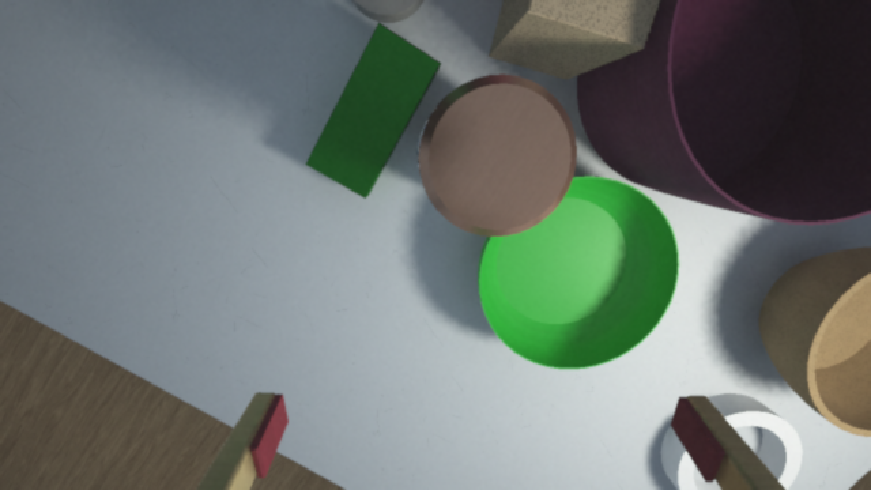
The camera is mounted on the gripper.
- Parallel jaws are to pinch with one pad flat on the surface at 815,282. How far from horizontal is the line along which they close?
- 12 degrees.
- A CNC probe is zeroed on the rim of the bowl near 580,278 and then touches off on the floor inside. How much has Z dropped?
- 3.5 cm.
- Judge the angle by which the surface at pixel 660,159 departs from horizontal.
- 89 degrees.
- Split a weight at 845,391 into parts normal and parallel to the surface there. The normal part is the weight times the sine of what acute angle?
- 19 degrees.
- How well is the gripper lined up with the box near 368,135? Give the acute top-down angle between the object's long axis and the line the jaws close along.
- 59 degrees.
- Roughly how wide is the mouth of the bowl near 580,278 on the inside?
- 12.9 cm.
